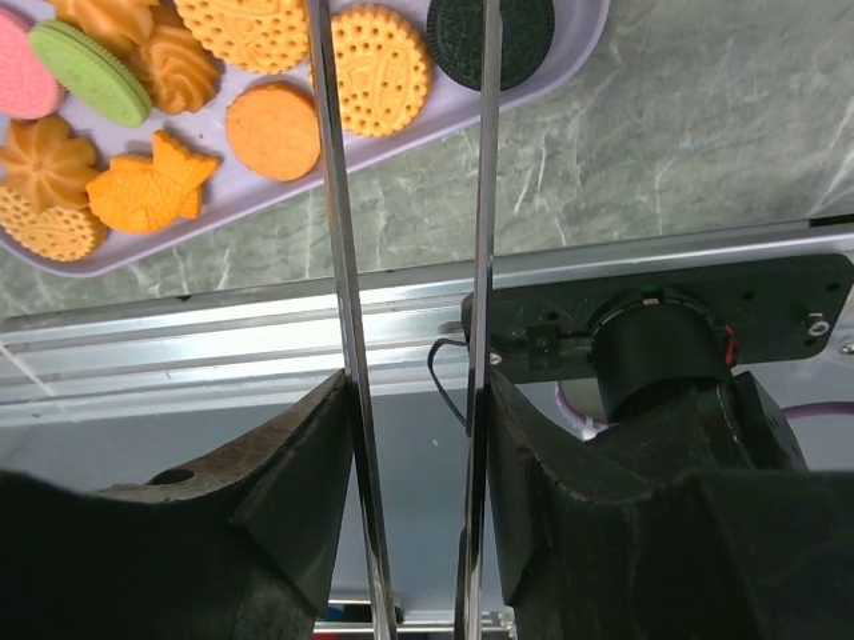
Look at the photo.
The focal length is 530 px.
Answer true or false: the pink cookie @ (31, 94) is to the left of the small orange cookie @ (271, 120).
Answer:
true
Rotate the picture 90 degrees clockwise. Does the golden cookie @ (60, 234) end up below or above the small orange cookie @ (271, 120)?
Answer:
above
If the gripper must move toward the golden cookie @ (60, 234), should it shift left or right in this view?
Answer:
left
To retreat from the pink cookie @ (31, 94), should a gripper at the image's centre head left or right in the picture?
Answer:
right
